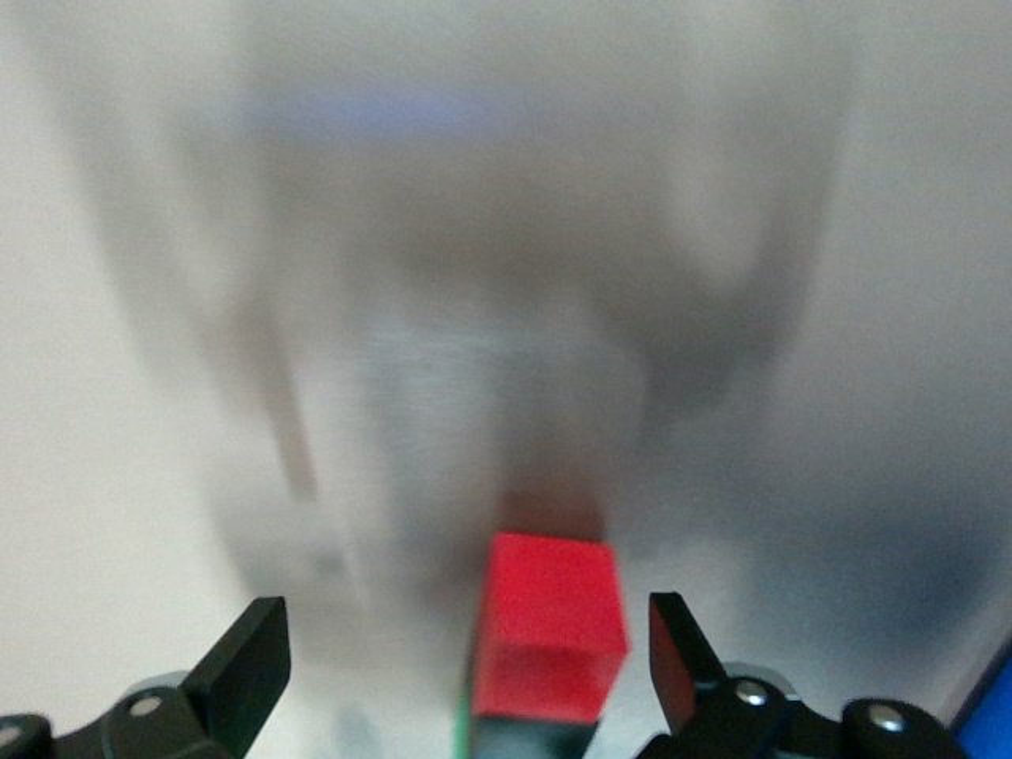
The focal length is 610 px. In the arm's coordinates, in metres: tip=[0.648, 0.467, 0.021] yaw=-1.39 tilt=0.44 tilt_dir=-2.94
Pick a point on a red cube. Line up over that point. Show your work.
Red cube: at (546, 628)
Going straight down, the gripper lands at: (472, 524)
Offset right in the image: about 0.021 m
Offset up in the image: about -0.004 m
Image right, in the arm's axes = (cos(yaw), sin(yaw)) = (cos(-1.39), sin(-1.39)) = (0.180, -0.984)
Image up, in the arm's axes = (-sin(yaw), cos(yaw)) = (0.984, 0.180)
Move = offset right * image right + offset up * image up = 0.021 * (0.180, -0.984) + (-0.004) * (0.984, 0.180) = (0.000, -0.021) m
New position = tip + move = (0.648, 0.467) + (0.000, -0.021) = (0.648, 0.446) m
Distance to move = sqrt(0.000^2 + (-0.021)^2) = 0.021 m
Lined up before the move (within 0.02 m)? 0.021 >= 0.02, so no
